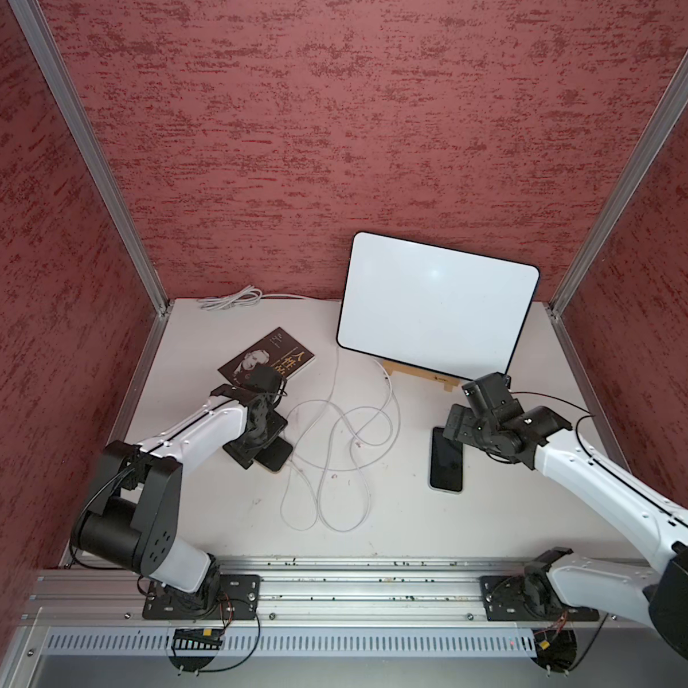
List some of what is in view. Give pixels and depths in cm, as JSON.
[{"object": "wooden board stand", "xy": [450, 383], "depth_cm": 101.7}, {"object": "white board black frame", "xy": [455, 312], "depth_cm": 91.7}, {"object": "white power strip cord", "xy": [249, 293], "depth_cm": 121.1}, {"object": "perforated cable tray", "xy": [138, 642], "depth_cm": 70.9}]
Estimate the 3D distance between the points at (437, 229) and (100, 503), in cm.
93.4
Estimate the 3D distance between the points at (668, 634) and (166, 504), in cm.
55.2
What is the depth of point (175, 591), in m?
0.612
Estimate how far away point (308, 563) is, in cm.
81.3
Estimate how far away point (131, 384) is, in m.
1.106
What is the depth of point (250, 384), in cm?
73.7
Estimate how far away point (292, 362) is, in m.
1.073
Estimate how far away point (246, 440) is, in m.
0.767
